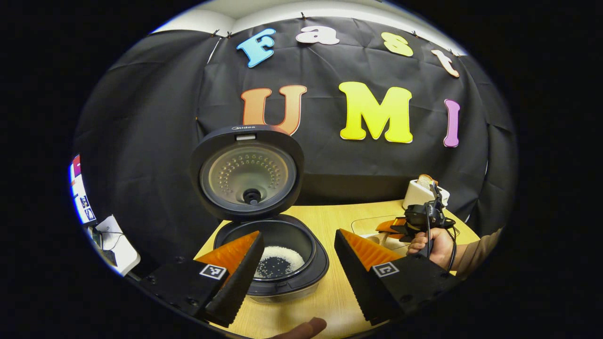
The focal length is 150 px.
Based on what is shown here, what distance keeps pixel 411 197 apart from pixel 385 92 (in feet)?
1.70

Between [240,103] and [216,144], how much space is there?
53.9 cm

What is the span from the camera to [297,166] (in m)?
0.28

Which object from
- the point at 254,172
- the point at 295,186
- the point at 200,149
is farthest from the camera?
the point at 295,186

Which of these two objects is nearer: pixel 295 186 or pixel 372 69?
pixel 295 186

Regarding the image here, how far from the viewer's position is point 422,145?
0.49 metres

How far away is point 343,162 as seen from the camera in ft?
1.94

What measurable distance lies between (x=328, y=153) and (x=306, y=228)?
375mm

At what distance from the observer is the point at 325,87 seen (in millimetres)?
524

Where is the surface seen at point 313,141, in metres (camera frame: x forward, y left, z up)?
(0.590, -0.052, 0.142)

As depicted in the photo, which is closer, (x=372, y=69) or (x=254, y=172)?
(x=254, y=172)

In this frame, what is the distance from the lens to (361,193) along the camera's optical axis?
2.082 feet

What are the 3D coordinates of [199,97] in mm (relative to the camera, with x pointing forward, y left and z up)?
(564, 536, 449)

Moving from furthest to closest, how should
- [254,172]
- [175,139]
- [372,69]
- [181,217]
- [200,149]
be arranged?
[181,217] → [175,139] → [372,69] → [254,172] → [200,149]

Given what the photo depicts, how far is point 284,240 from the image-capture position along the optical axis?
1.061 feet

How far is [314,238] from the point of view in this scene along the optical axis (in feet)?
0.90

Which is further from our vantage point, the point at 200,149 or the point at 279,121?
the point at 279,121

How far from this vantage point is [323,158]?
0.60m

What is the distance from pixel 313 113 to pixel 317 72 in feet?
0.74

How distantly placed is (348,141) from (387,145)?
16.9 centimetres

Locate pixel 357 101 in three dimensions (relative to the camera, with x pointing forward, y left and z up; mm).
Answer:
(503, -227, 319)

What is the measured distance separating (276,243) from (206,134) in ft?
2.14

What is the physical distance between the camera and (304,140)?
594 millimetres
